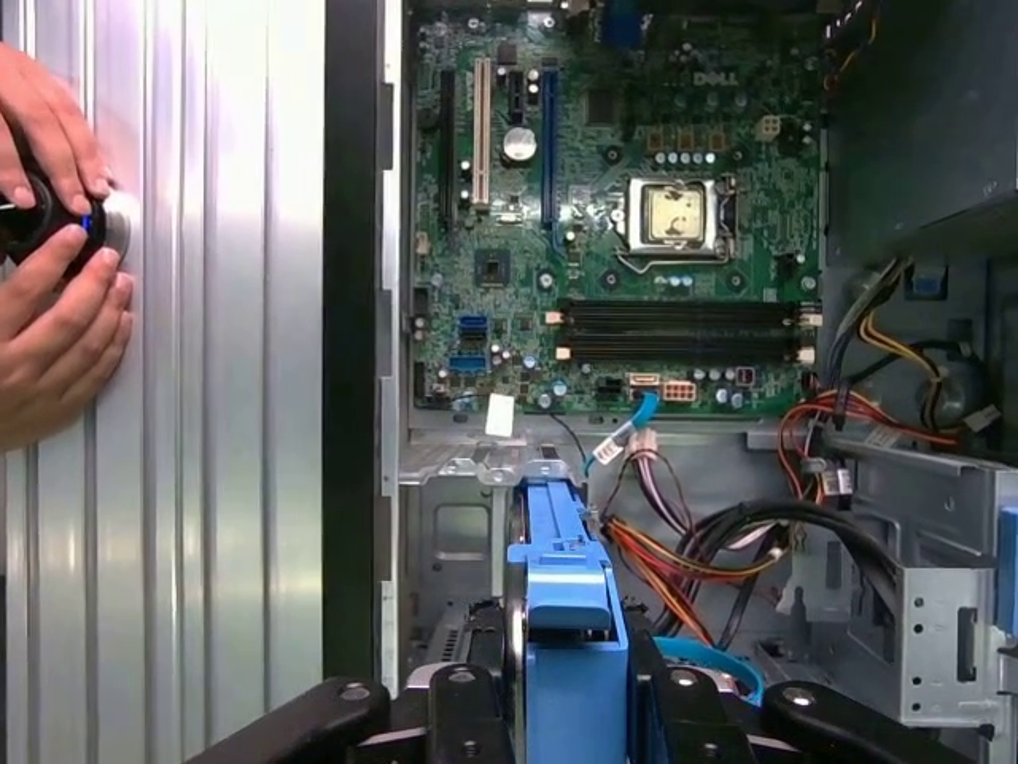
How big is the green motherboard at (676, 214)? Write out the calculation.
Physical span ~ 24.5 cm
Endpoints: (416, 212), (818, 216)
Span in the image = sqrt((818 - 416)**2 + (216 - 212)**2) = 402 px
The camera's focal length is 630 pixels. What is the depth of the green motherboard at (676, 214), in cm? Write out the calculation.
Distance = focal length * physical span / span in the image = 630 * 24.5 / 402 = 38.4 cm
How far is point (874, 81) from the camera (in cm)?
33.4
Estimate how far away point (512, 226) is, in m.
0.383
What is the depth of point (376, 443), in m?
0.230
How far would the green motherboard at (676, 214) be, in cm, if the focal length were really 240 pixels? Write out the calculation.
Distance = focal length * physical span / span in the image = 240 * 24.5 / 402 = 14.6 cm
